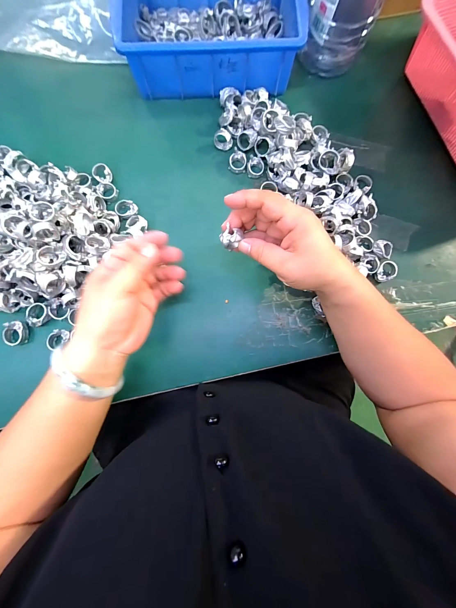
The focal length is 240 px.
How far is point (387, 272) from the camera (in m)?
0.311
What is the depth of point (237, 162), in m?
0.334
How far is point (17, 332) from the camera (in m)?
0.288
